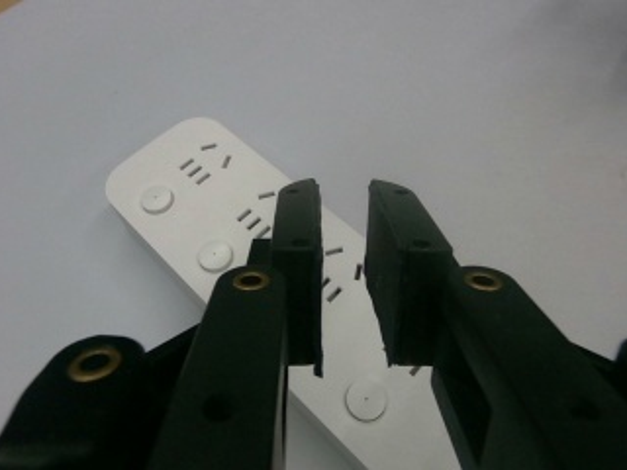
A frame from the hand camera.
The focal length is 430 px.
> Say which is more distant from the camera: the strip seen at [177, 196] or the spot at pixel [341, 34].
the spot at pixel [341, 34]
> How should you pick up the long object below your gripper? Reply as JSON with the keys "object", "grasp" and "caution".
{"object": "power strip", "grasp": "close the jaws across its narrow width", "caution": "keep the jaw tips out of the socket slots"}
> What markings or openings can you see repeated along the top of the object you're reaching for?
Groups of short, dark slots
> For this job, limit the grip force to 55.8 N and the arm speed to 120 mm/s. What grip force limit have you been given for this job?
55.8 N
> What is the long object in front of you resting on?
The power strip is lying on a plain, pale surface.
